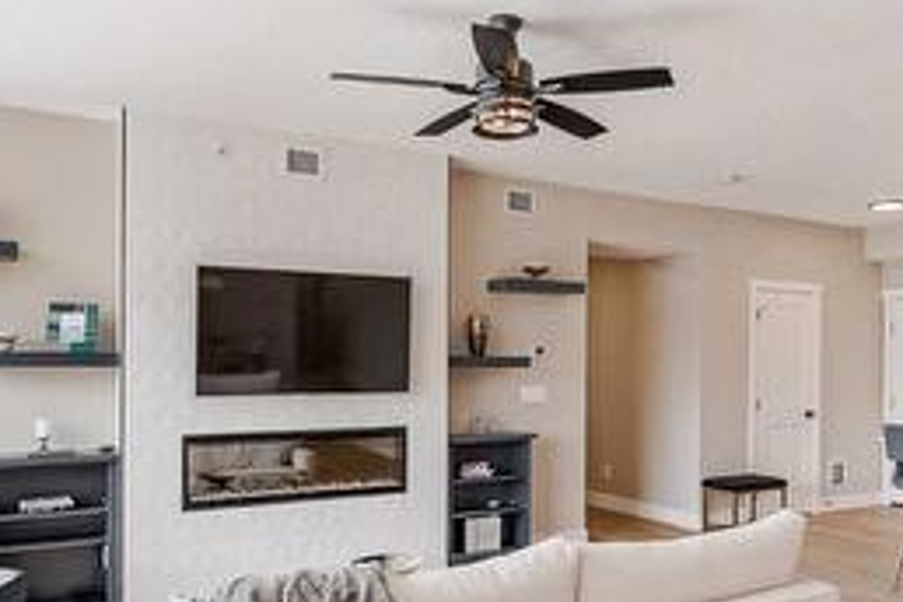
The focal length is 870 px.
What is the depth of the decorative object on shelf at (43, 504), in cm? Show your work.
Endpoints: (17, 507), (76, 502)
Actual size: about 29.5 cm
Size in the image = sqrt((76 - 17)^2 + (507 - 502)^2) = 59 px
Distance = focal length * actual size / size in the image = 870 * 29.5 / 59 = 435.0 cm
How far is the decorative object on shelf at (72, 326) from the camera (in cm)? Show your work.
Endpoints: (45, 326), (100, 326)
Actual size: about 27.3 cm
Size in the image = 100 - 45 = 55 px
Distance = focal length * actual size / size in the image = 870 * 27.3 / 55 = 431.8 cm
